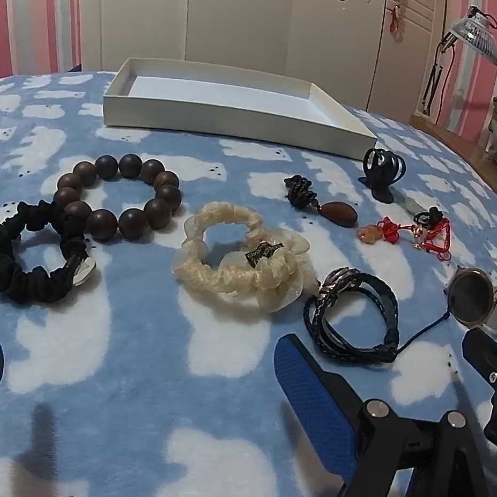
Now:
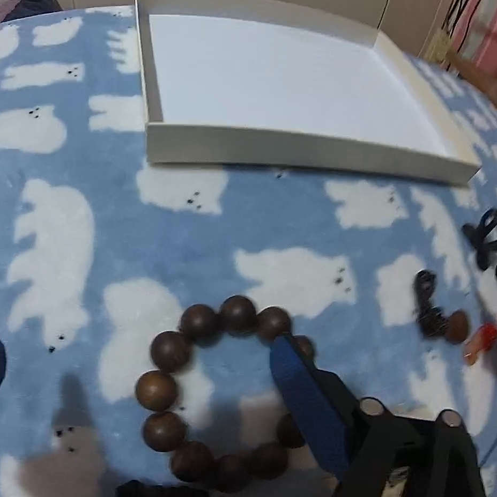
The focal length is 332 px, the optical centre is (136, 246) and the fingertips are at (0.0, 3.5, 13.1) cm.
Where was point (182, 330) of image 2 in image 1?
[93, 165]
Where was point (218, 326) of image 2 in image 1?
[116, 169]
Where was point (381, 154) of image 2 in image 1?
[266, 121]
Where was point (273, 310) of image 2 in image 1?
[152, 161]
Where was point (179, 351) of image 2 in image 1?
[89, 172]
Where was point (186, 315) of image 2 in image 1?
[98, 160]
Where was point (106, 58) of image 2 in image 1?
[100, 91]
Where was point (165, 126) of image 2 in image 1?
[113, 98]
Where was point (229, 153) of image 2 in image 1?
[154, 120]
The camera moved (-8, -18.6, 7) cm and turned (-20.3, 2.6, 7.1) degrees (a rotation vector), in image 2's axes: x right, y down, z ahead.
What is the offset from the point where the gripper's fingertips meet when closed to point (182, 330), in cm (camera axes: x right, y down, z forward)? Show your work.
Match in image 1: (93, 165)
Lens distortion: small
Corrected for the turn = (93, 165) rotated by (20.3, -2.6, -7.1) degrees = (49, 30)
Disparity in y = 30 − 330 = -300 px
Pixels from centre = 30 − 246 = -216 px
Depth = (focal length × move down − pixels from centre × move ahead) ÷ disparity = (332 × (-18.6) − (-216) × 7) ÷ (-300) = (-6175.2 − (-1512)) ÷ (-300) = -4663.2 ÷ (-300) = 15.5 cm
Right of the camera = (x − centre x) × depth ÷ focal length = (182 − 136) × 15.5 ÷ 332 = 2.1 cm
Down from the camera = (y − centre y) × depth ÷ focal length = (330 − 246) × 15.5 ÷ 332 = 3.9 cm
From the fingertips = (right, down, depth) − fingertips = (2.1, 3.9, 15.5) − (0.0, 3.5, 13.1) = (2.1, 0.4, 2.4) cm
Is that point where the fingertips would close? no
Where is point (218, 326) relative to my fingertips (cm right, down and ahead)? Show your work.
Match in image 1: (116, 169)
Lens distortion: small
Corrected for the turn = (116, 169) rotated by (20.3, -2.6, -7.1) degrees = (77, 32)
Disparity in y = 32 − 326 = -294 px
Pixels from centre = 32 − 246 = -214 px
Depth = (focal length × move down − pixels from centre × move ahead) ÷ disparity = (332 × (-18.6) − (-214) × 7) ÷ (-294) = (-6175.2 − (-1498)) ÷ (-294) = -4677.2 ÷ (-294) = 15.9 cm
Right of the camera ≈ 4.1 cm
Down from the camera ≈ 4.0 cm
From the fingertips = (right, down, depth) − fingertips = (4.1, 4.0, 15.9) − (0.0, 3.5, 13.1) = (4.1, 0.5, 2.8) cm
Is that point where the fingertips would close? no
